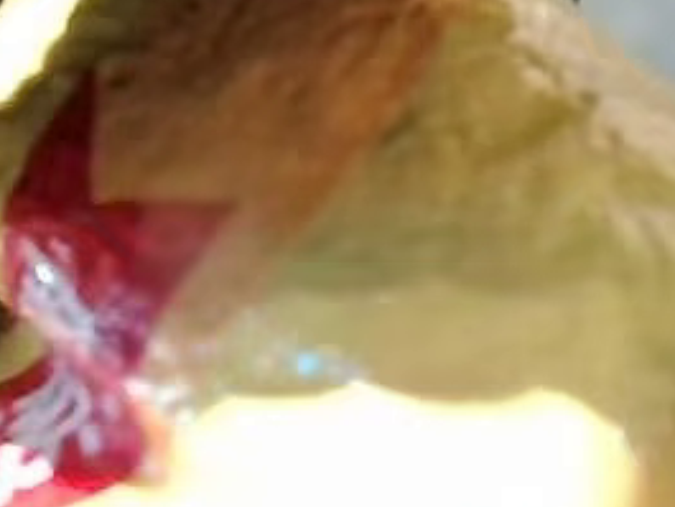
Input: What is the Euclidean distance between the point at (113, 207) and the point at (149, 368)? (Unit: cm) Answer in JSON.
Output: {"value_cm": 1.7}
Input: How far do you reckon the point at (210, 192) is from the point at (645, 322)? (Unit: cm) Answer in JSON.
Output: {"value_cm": 4.1}
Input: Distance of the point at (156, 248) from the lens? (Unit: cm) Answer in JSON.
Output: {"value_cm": 7.7}
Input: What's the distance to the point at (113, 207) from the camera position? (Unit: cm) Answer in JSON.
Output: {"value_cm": 7.9}
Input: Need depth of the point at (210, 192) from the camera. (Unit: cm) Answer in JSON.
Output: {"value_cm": 8.0}
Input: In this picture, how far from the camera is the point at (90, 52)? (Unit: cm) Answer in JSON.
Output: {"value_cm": 9.1}
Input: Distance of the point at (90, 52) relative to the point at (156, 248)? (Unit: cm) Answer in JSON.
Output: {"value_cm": 3.0}
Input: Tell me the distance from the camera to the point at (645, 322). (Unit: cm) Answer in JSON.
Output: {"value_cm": 6.7}
